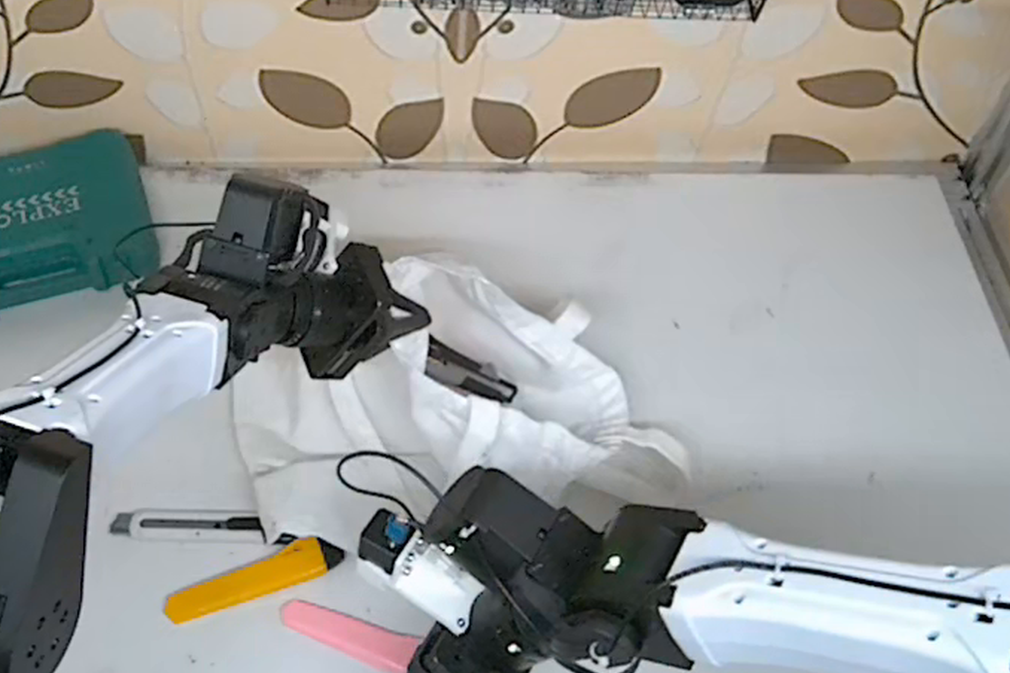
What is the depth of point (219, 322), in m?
0.676
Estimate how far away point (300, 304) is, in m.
0.800
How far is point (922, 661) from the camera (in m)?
0.488
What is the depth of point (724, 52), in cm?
114.3
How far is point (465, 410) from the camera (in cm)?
85.5
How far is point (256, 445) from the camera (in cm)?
99.6
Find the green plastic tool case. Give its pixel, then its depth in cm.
(49, 219), 111.9 cm
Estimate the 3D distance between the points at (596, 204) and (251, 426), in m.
0.473
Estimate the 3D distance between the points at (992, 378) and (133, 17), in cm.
92.3
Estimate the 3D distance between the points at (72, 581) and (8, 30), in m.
0.758
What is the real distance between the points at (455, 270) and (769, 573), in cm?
42.4
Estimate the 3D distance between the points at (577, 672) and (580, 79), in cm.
66.1
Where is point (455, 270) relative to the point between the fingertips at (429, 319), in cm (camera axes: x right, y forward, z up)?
2.1, 0.3, 4.1
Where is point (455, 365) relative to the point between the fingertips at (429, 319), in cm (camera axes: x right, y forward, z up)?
2.6, 8.3, -4.5
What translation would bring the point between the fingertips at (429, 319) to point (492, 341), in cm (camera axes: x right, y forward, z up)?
6.0, 8.5, -2.3
